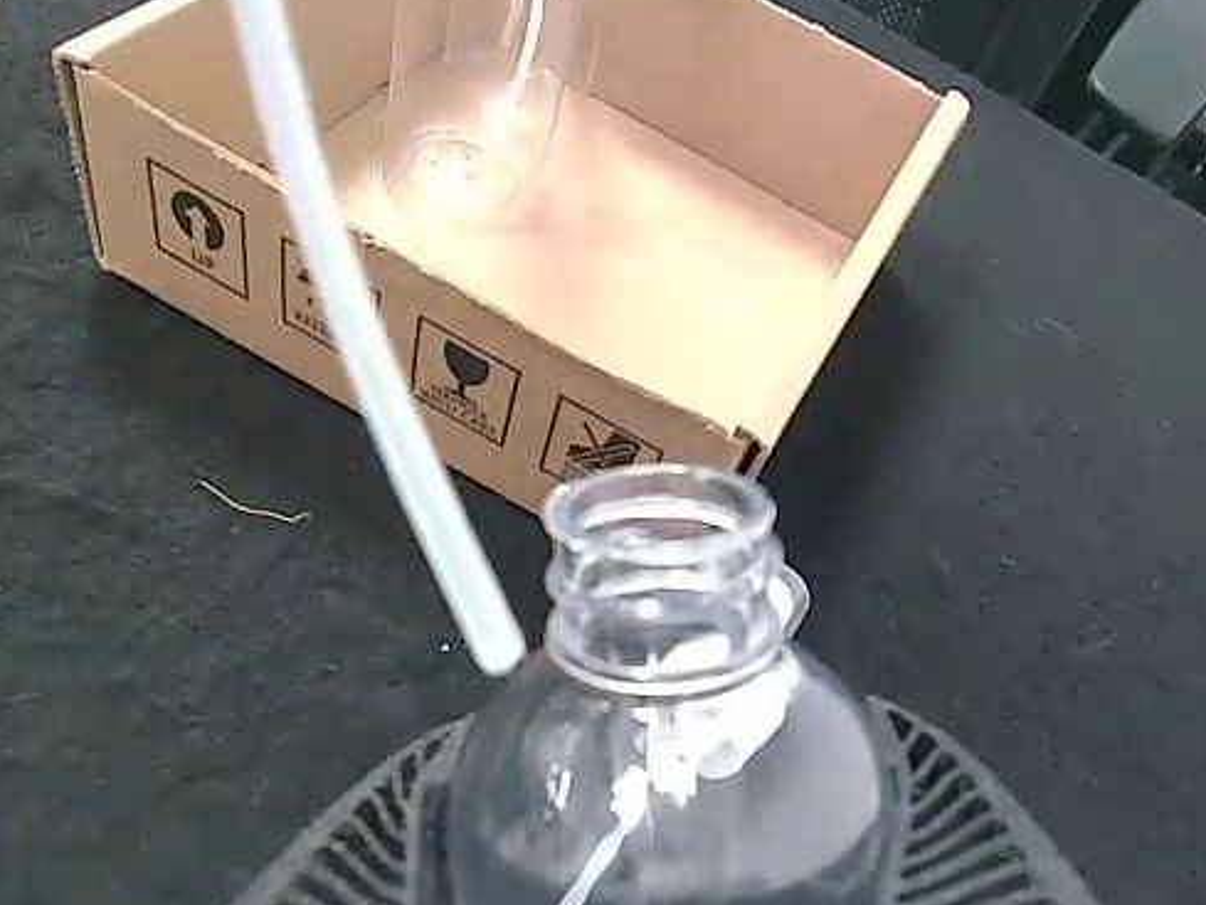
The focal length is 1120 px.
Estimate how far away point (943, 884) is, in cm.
9.7
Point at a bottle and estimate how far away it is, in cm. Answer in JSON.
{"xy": [492, 55], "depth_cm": 28.1}
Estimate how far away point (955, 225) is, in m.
0.332
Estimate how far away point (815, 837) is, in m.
0.100
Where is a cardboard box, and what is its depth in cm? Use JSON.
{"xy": [743, 166], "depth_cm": 31.4}
